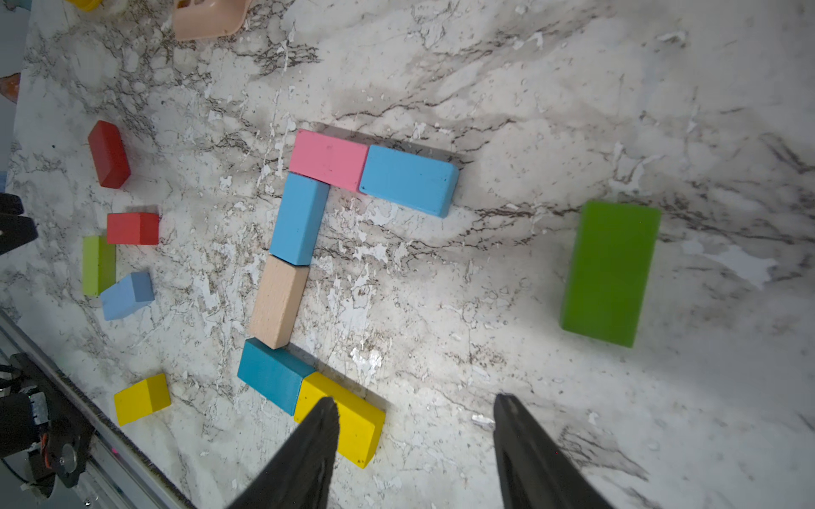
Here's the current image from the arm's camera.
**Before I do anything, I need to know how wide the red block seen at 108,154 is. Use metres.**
About 0.032 metres.

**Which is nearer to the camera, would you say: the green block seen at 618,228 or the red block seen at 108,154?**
The nearer one is the green block.

